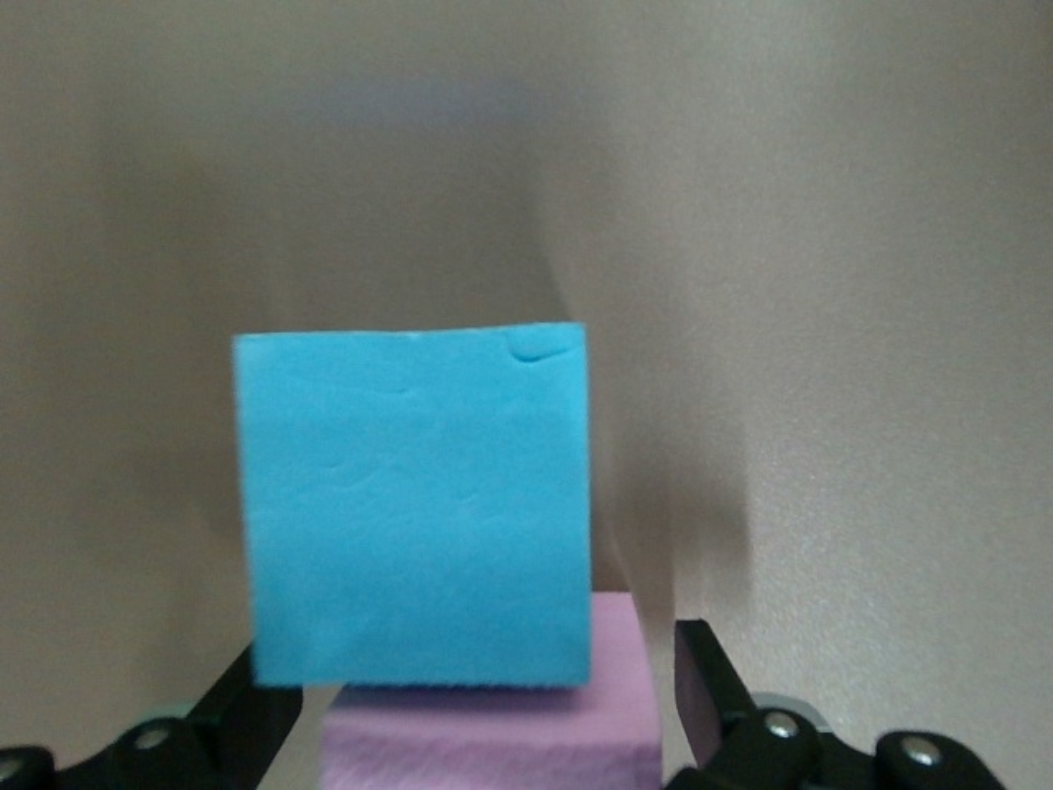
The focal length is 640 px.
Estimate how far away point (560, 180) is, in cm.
15.8
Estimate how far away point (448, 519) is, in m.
0.10
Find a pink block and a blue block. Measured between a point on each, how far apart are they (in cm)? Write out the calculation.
Pink block: pixel (486, 724), depth ≈ 11.1 cm
Blue block: pixel (412, 504), depth ≈ 10.5 cm
Difference in the image plane ≈ 4.1 cm
Depth difference = 11.1 - 10.5 = 0.6 cm
Total distance = √(difference in the image plane² + depth difference²) = √(4.1² + 0.6²) = 4.1 cm
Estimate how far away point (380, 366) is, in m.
0.10
